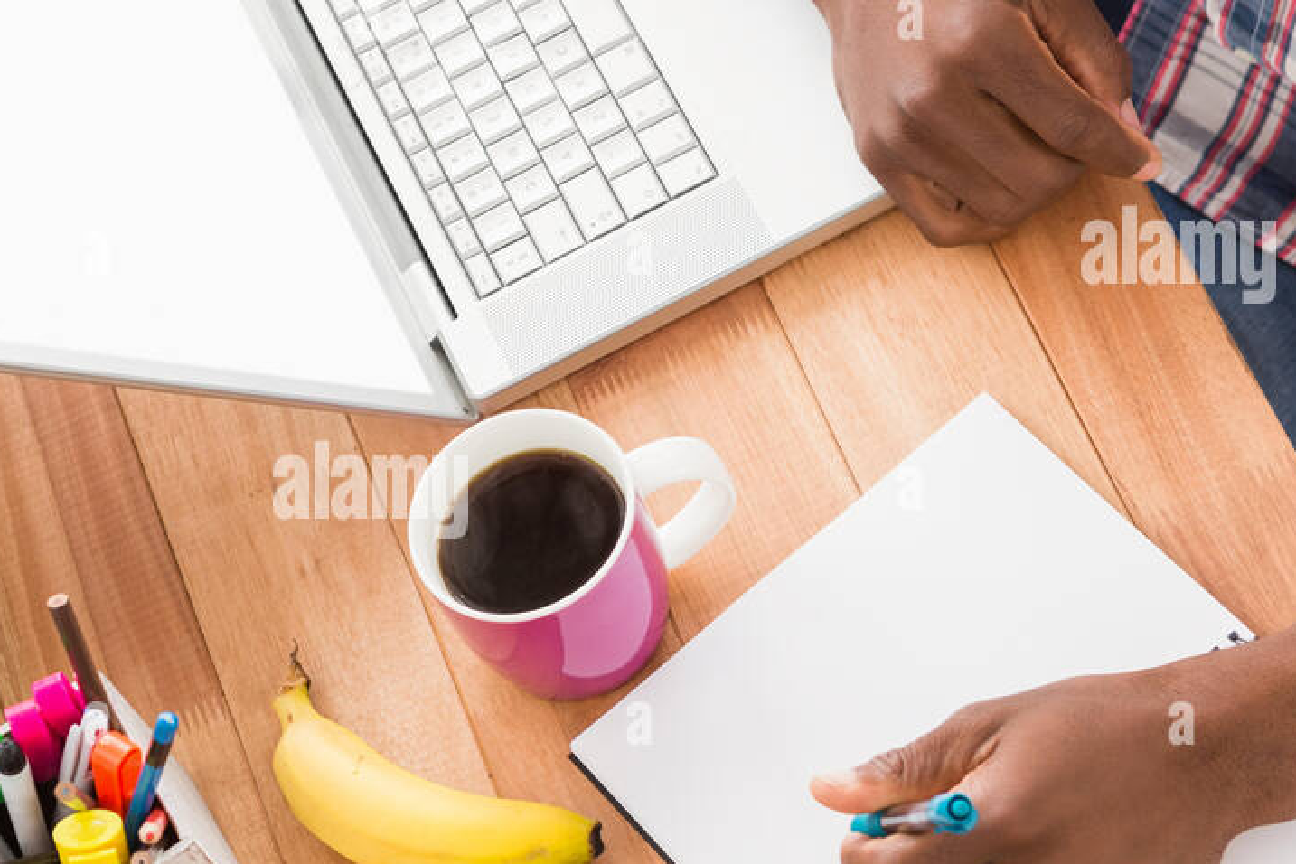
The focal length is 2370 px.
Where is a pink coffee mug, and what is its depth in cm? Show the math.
Position in the image: (619, 584)
Opposite edges: (456, 624), (720, 461)
Size in the image = √((720 − 456)² + (624 − 461)²) = 310 px
Actual size ≈ 9.5 cm
Depth = focal length × actual size ÷ size in the image = 2370 × 9.5 ÷ 310 = 72.6 cm
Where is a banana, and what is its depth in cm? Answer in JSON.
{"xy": [418, 814], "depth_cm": 74.3}
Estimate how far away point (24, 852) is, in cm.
71.5
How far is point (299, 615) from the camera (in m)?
0.811
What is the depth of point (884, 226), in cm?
81.2
